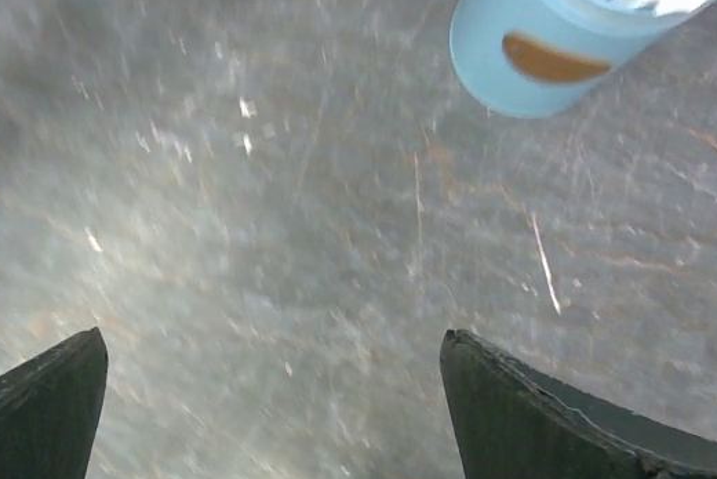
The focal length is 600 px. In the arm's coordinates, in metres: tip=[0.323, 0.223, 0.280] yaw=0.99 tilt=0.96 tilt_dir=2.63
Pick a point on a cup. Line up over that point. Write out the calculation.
Cup: at (542, 35)
Going straight down, the gripper lands at: (312, 326)
Offset right in the image ~ 0.123 m
Offset up in the image ~ 0.149 m
Image right, in the arm's axes = (cos(yaw), sin(yaw)) = (cos(0.99), sin(0.99)) = (0.549, 0.836)
Image up, in the arm's axes = (-sin(yaw), cos(yaw)) = (-0.836, 0.549)
Move = offset right * image right + offset up * image up = 0.123 * (0.549, 0.836) + 0.149 * (-0.836, 0.549) = (-0.057, 0.185) m
Target = tip + move = (0.323, 0.223) + (-0.057, 0.185) = (0.266, 0.408) m
Distance to move = sqrt((-0.057)**2 + 0.185**2) = 0.194 m
Lined up before the move (within 0.02 m)? 0.194 >= 0.02, so no
